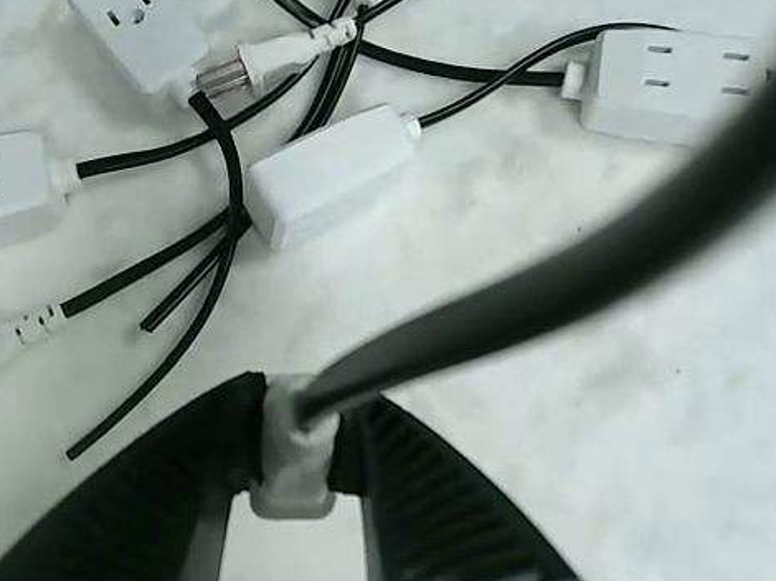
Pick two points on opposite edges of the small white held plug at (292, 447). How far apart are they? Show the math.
True size ≈ 1.2 cm
Edge pixels: (262, 446), (333, 450)
Size in pixels = √((333 − 262)² + (450 − 446)²) = 71 px
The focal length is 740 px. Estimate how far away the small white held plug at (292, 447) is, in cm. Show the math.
Depth = focal length × true size / size in pixels = 740 × 1.2 / 71 = 12.5 cm
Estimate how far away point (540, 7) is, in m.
0.255
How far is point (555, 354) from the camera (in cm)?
22.0
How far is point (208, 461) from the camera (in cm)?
10.6
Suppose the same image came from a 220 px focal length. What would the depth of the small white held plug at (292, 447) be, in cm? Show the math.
Depth = focal length × true size / size in pixels = 220 × 1.2 / 71 = 3.7 cm
